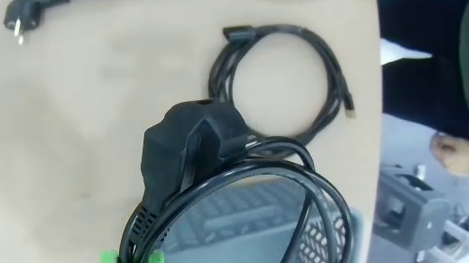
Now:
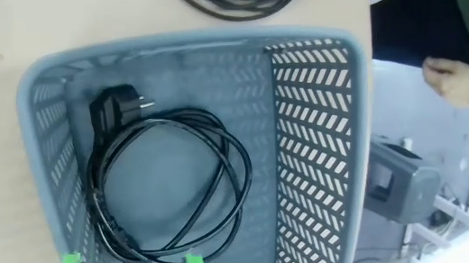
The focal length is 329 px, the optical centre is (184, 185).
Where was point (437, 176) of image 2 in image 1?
[447, 205]
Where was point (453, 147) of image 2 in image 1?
hidden
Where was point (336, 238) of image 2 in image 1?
out of view
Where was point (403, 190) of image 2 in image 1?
[413, 221]
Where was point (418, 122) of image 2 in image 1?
hidden
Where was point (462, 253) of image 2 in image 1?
out of view
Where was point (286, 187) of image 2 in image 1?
out of view
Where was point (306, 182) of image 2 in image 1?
out of view
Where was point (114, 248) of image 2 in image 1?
out of view
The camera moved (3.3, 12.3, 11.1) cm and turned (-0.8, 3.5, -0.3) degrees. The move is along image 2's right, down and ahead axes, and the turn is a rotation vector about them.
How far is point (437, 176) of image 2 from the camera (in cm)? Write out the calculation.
Same point in image 1: (447, 205)
Lens distortion: too large to triangulate
Depth by eye: about 112.3 cm
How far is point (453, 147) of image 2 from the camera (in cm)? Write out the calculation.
Same point in image 1: hidden, so can't triangulate
Depth by eye: about 164.4 cm
